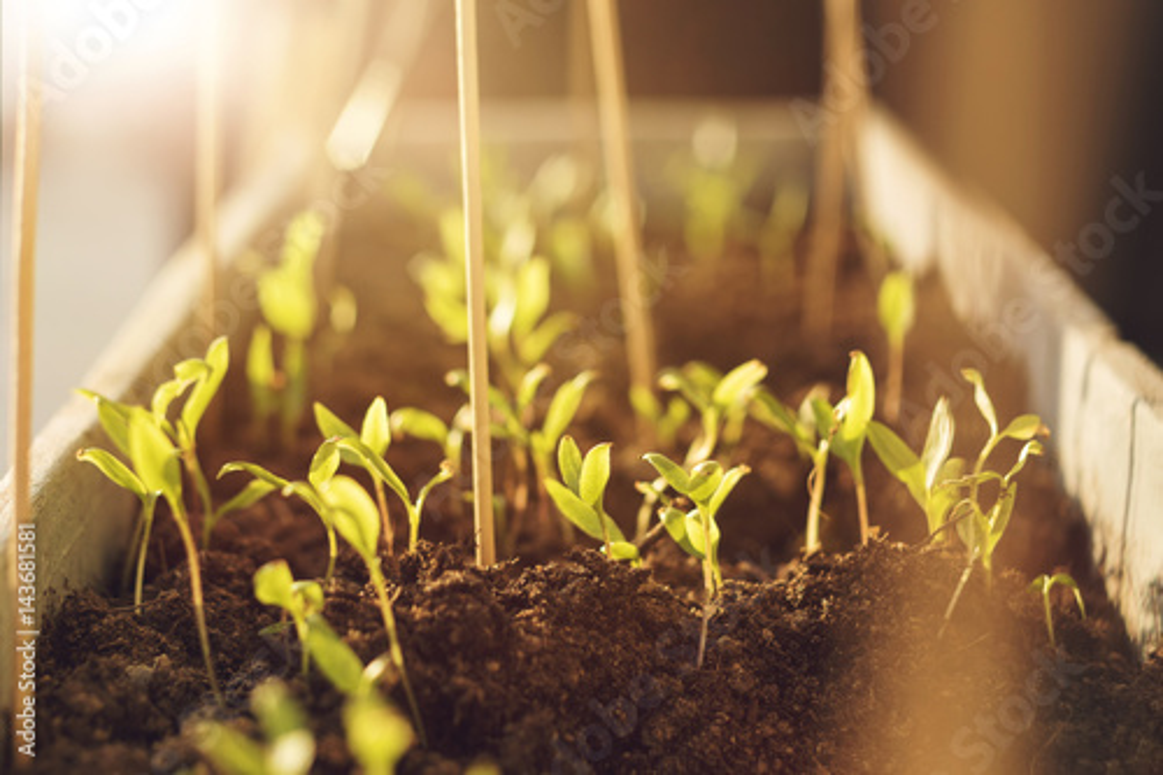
how long the green sprout at (166, 464) in real life
Measure in centimeters. 5.9 cm
From the image, estimate how long the thin green stem at (198, 596) really is. Measure in centimeters. 3.5 cm
Say the depth of the green leaf at (205, 385). Measure in centimeters. 36.2 cm
